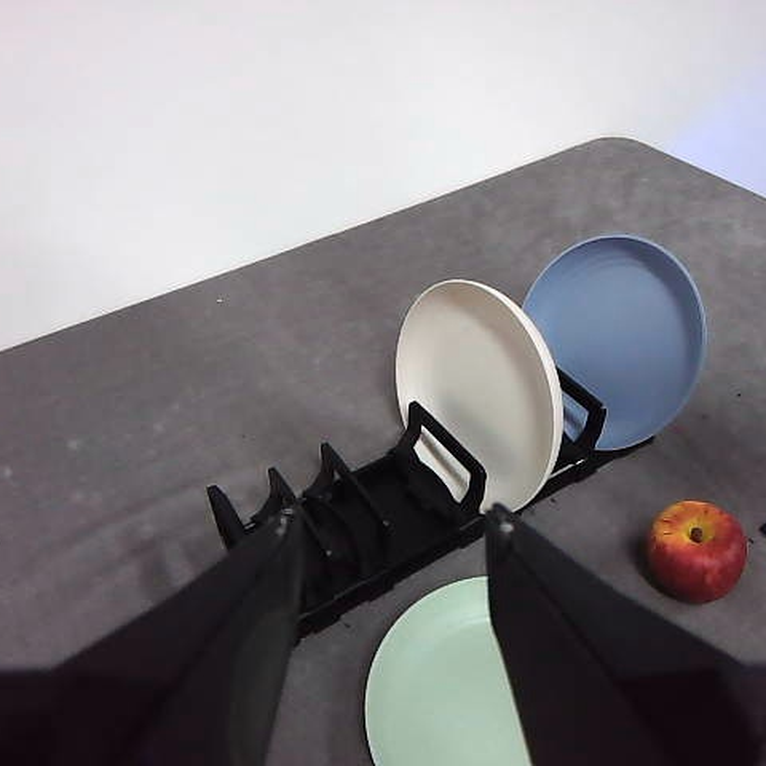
gripper-frame offset to the green plate seen at (438, 690) - Right: 3.1 cm, down: 32.3 cm, forward: 30.3 cm.
